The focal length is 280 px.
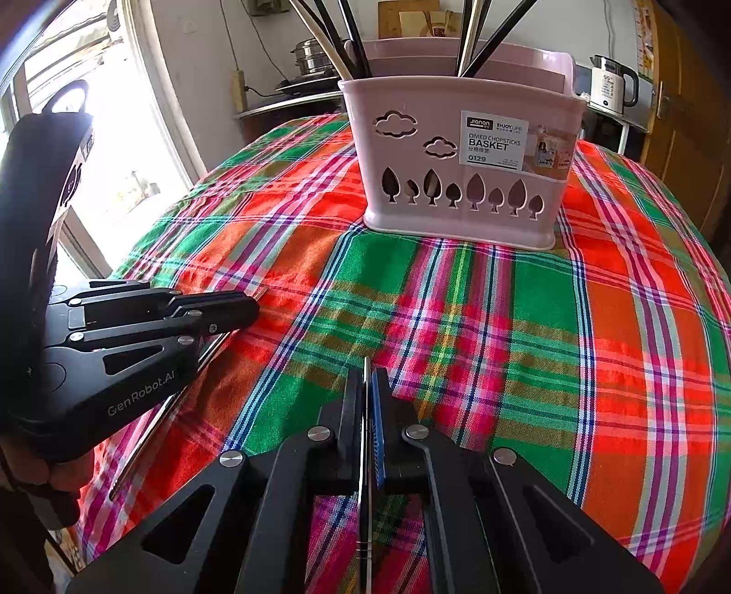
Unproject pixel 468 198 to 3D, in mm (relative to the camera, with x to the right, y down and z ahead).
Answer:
(67, -69, 161)

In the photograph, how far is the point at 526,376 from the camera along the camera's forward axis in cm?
11.5

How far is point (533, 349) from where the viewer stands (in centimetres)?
12.3

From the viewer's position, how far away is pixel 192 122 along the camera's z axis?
862 mm

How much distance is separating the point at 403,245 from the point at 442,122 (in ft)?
0.272

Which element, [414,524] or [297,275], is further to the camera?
[297,275]

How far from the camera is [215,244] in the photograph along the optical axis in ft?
0.715

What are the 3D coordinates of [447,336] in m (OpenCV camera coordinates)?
(0.042, 0.015, 0.136)

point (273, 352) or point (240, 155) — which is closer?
point (273, 352)

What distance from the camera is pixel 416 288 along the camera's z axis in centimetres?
15.8

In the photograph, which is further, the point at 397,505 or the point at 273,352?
the point at 273,352

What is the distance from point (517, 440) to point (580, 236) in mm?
167

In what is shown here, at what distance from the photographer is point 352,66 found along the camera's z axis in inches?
5.11

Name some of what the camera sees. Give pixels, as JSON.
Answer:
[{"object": "white electric kettle", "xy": [610, 89]}]

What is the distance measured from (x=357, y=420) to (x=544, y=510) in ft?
0.212

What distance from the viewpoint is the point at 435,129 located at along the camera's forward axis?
13.1 cm

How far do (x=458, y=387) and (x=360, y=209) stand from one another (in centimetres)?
15.5

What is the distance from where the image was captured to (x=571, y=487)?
0.253ft
